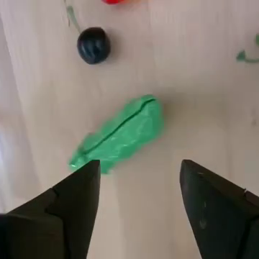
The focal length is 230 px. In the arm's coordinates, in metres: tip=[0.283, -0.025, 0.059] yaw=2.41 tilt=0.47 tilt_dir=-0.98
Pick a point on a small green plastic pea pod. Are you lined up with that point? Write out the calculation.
Small green plastic pea pod: pixel (122, 134)
Where the gripper would land: (175, 139)
Error right in the picture ≈ -0.030 m
Error up in the picture ≈ 0.007 m
Picture right, in the arm's axes = (cos(yaw), sin(yaw)) = (cos(2.41), sin(2.41)) = (-0.744, 0.668)
Picture up, in the arm's axes = (-sin(yaw), cos(yaw)) = (-0.668, -0.744)
Move = error right * picture right + error up * picture up = -0.030 * (-0.744, 0.668) + 0.007 * (-0.668, -0.744) = (0.018, -0.025) m
New position = tip + move = (0.283, -0.025) + (0.018, -0.025) = (0.301, -0.050) m
Distance to move = sqrt(0.018^2 + (-0.025)^2) = 0.031 m
Lined up (within 0.02 m)? 0.031 >= 0.02, so no
